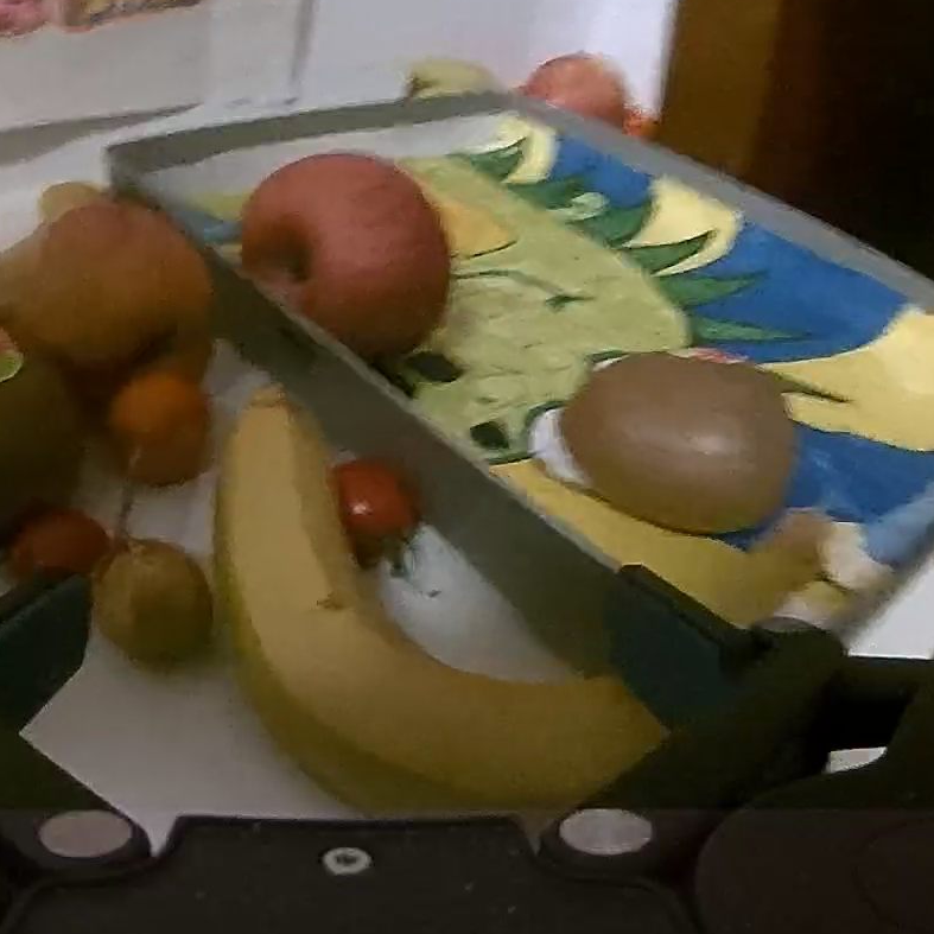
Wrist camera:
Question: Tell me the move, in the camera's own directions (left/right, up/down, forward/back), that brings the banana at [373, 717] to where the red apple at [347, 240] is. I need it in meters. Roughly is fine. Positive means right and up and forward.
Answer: 0.00, 0.10, 0.11

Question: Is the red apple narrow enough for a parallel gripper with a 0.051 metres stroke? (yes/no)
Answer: no

